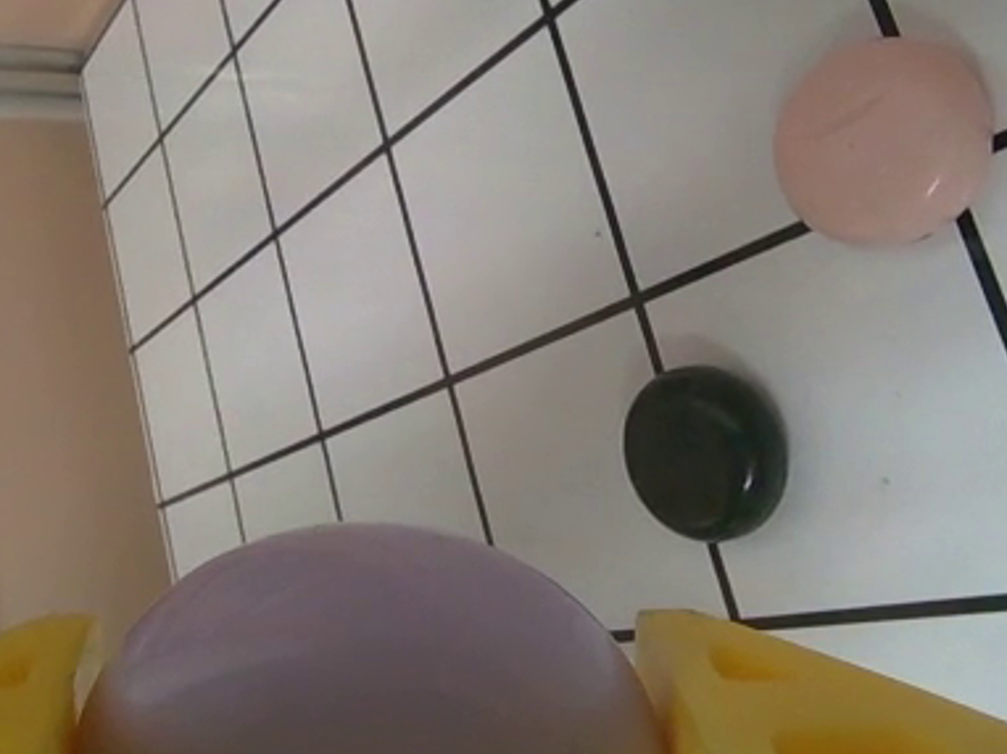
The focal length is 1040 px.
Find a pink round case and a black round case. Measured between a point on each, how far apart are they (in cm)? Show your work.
Pink round case: pixel (884, 141), depth: about 23.8 cm
Black round case: pixel (707, 454), depth: about 28.4 cm
Difference in the image plane: about 8.3 cm
Depth difference = 28.4 - 23.8 = 4.6 cm
Distance = sqrt(difference in the image plane^2 + depth difference^2) = sqrt(8.3^2 + 4.6^2) = 9.5 cm
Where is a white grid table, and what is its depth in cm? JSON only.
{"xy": [404, 204], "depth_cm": 42.2}
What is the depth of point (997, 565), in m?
0.240
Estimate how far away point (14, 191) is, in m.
0.736
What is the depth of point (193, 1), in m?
0.566
